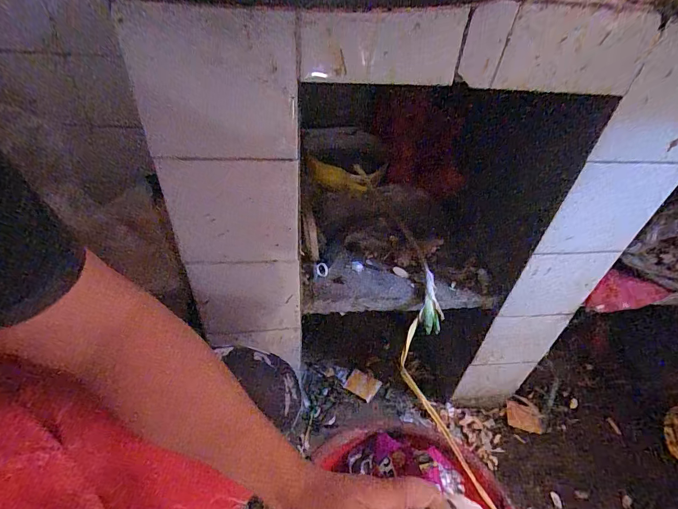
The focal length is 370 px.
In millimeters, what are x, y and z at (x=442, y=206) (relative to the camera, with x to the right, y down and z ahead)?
(181, -84, 649)

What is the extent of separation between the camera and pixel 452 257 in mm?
687

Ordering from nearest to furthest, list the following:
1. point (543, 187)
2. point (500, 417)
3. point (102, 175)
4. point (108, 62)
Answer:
point (108, 62), point (102, 175), point (543, 187), point (500, 417)

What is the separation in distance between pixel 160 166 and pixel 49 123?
10.4 centimetres

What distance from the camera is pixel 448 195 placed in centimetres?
62.7

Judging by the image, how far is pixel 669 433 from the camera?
890 millimetres

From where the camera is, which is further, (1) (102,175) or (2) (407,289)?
(2) (407,289)

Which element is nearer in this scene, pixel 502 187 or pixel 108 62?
pixel 108 62

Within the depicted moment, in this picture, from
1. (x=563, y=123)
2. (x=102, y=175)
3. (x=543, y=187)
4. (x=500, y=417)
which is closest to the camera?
(x=102, y=175)

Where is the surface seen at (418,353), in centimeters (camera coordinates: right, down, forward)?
(15.7, 19.6, 74.0)

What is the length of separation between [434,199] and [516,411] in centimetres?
59.6

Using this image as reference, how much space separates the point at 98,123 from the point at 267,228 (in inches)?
7.91

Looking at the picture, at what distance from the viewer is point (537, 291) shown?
0.617 meters

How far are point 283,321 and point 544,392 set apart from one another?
28.73 inches

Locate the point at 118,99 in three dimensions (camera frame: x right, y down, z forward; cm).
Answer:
(-20.4, -14.3, 34.5)

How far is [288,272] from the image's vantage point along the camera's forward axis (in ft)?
1.690

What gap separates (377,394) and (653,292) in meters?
0.588

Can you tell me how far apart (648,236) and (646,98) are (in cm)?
41.9

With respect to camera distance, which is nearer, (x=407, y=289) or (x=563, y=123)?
(x=563, y=123)

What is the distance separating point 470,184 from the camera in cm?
59.9

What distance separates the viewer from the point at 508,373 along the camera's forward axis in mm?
785

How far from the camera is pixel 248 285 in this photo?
53.0cm

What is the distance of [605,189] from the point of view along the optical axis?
484mm
